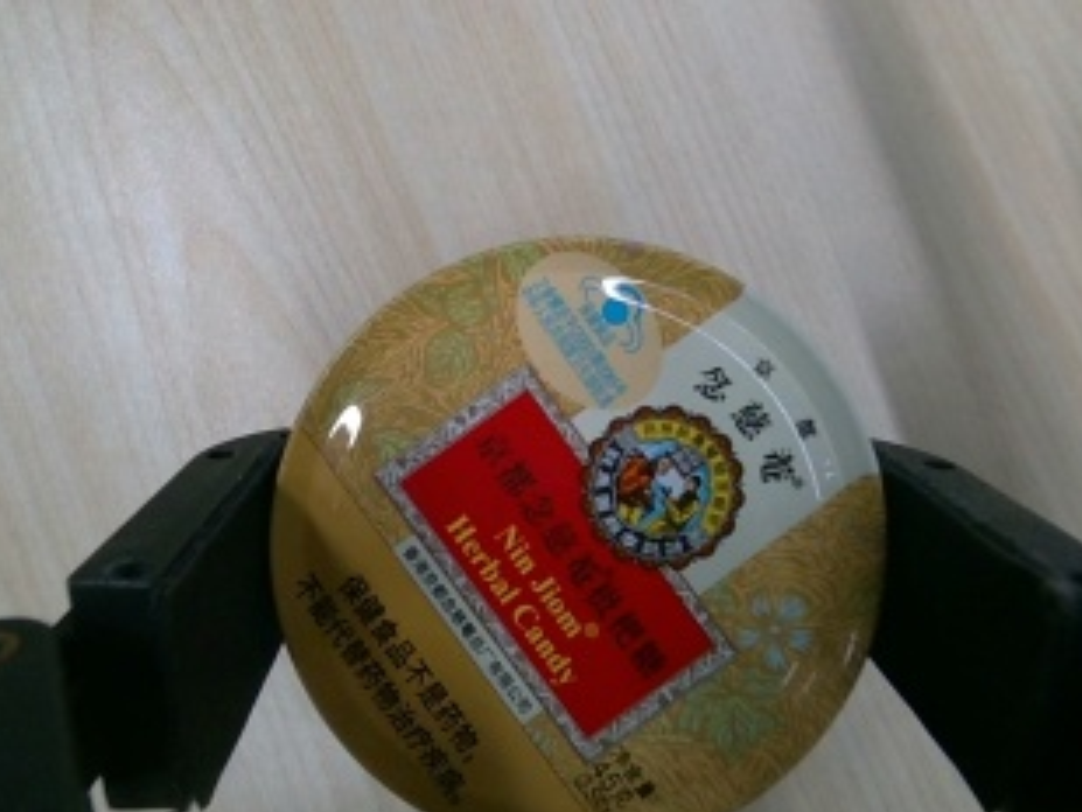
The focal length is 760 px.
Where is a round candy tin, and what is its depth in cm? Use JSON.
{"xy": [579, 498], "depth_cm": 7.3}
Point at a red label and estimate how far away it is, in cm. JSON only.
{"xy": [607, 631], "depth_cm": 7.3}
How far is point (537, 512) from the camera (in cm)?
7.3
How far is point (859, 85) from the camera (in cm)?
13.0
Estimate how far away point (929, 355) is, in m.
0.130
